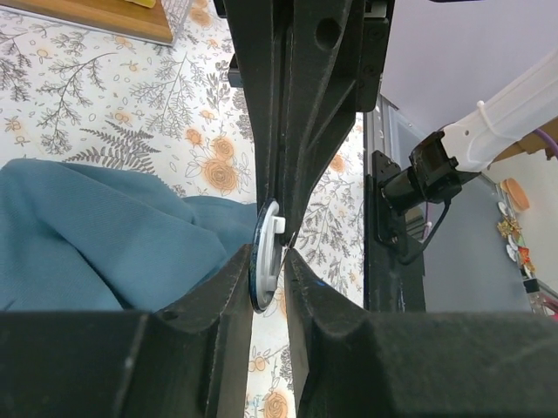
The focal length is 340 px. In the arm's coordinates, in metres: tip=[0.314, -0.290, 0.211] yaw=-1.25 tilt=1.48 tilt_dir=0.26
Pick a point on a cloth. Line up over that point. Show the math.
Cloth: at (96, 239)
Spot straight below the gripper: (269, 253)
Gap right in the image ≈ -0.063 m
Gap up in the image ≈ 0.049 m
Image right, in the arm's axes = (cos(yaw), sin(yaw)) = (cos(-1.25), sin(-1.25)) = (0.315, -0.949)
Image up, in the arm's axes = (-sin(yaw), cos(yaw)) = (0.949, 0.315)
Move = gap right × image right + gap up × image up = -0.063 × (0.315, -0.949) + 0.049 × (0.949, 0.315) = (0.027, 0.075) m
Target = tip + move = (0.314, -0.290) + (0.027, 0.075) = (0.341, -0.215) m
Distance to move = √(0.027² + 0.075²) = 0.080 m
Lined up already (within 0.02 m)? 0.080 ≥ 0.02, so no
